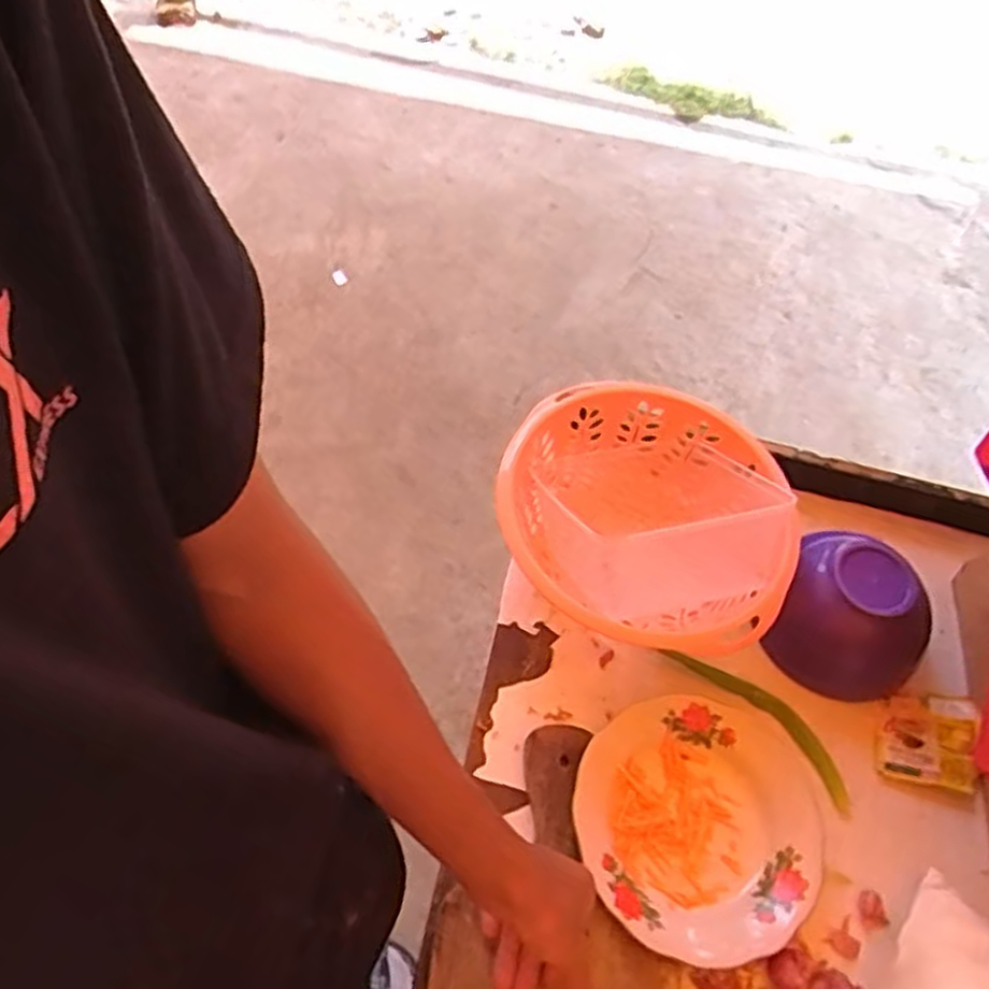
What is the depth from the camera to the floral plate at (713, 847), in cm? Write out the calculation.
Edges: (698, 696), (698, 967)
Actual size across the line of sight ≈ 20.5 cm
Size in pixels = 967 - 696 = 271 px
Focal length ≈ 800 px
Depth = focal length × actual size / size in pixels = 800 × 20.5 / 271 = 60.5 cm
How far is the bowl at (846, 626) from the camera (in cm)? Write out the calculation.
Edges: (882, 541), (819, 695)
Actual size across the line of sight ≈ 14.1 cm
Size in pixels = √((882 - 819)² + (695 - 541)²) = 166 px
Depth = focal length × actual size / size in pixels = 800 × 14.1 / 166 = 68.0 cm
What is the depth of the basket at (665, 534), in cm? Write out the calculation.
Edges: (495, 514), (798, 514)
Actual size across the line of sight ≈ 26.5 cm
Size in pixels = 798 - 495 = 303 px
Depth = focal length × actual size / size in pixels = 800 × 26.5 / 303 = 70.0 cm
